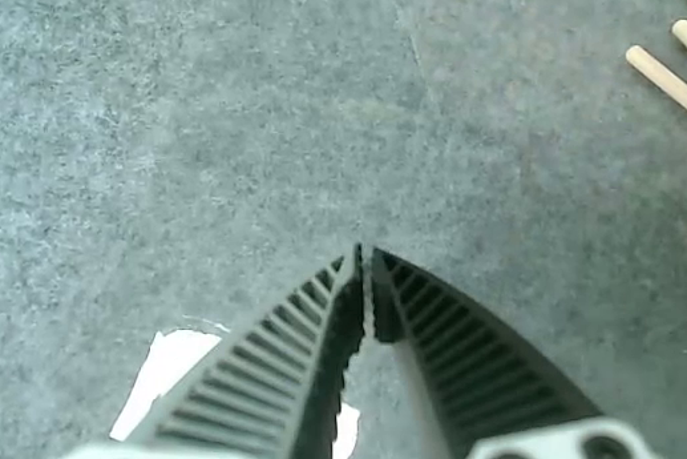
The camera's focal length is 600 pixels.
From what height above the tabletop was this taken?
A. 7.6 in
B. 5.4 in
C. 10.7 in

A.

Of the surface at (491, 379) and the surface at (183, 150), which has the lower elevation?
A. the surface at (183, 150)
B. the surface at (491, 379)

A.

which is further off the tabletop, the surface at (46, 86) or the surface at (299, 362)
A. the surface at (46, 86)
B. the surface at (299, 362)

B.

